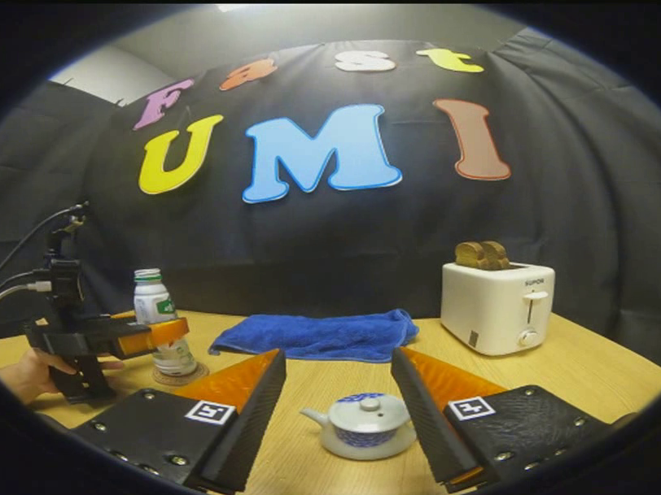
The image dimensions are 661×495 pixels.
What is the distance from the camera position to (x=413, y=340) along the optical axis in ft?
1.404

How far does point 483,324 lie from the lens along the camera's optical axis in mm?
313

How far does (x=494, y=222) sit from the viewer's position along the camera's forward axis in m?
0.500

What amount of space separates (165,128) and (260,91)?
37.5 centimetres

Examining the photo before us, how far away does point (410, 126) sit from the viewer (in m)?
0.527

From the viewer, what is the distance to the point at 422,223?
52.7 centimetres

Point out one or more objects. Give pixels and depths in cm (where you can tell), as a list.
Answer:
- teapot (365, 426): 14.0 cm
- blue towel (318, 335): 40.1 cm
- white toaster (497, 306): 29.1 cm
- wooden table (612, 375)

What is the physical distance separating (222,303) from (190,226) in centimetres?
25.2

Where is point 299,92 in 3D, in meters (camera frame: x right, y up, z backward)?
(-0.070, 0.479, -0.606)

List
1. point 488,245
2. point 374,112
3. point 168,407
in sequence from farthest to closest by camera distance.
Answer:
point 374,112 > point 488,245 > point 168,407

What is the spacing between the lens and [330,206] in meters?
0.563

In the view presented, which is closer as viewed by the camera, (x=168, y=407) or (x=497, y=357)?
(x=168, y=407)

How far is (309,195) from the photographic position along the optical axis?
0.573m

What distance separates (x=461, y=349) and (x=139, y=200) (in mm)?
948

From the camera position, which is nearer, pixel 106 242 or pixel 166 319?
pixel 166 319

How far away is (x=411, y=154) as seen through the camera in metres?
0.525

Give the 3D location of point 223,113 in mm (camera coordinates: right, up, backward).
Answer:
(-301, 464, -658)

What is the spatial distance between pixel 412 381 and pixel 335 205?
490mm
